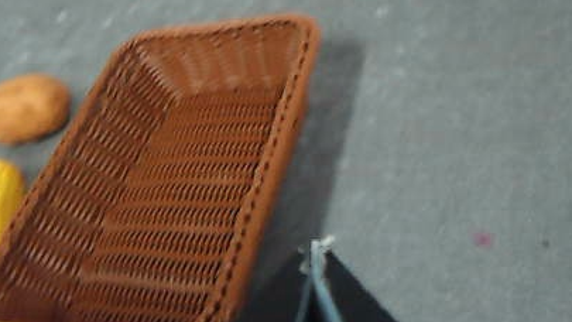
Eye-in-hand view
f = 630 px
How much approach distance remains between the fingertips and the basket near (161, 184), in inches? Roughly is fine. Moving straight along its axis, the tool tip reaches the level of the basket near (161, 184) after 14 in.
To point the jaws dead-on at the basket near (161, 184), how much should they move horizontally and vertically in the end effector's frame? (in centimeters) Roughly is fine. To center the basket near (161, 184) on the tool axis, the gripper moves 13 cm left and 14 cm down.
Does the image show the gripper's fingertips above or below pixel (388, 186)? In the image, the gripper's fingertips are below pixel (388, 186).
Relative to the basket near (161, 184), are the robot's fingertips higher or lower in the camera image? In the camera image, the robot's fingertips appear lower than the basket near (161, 184).
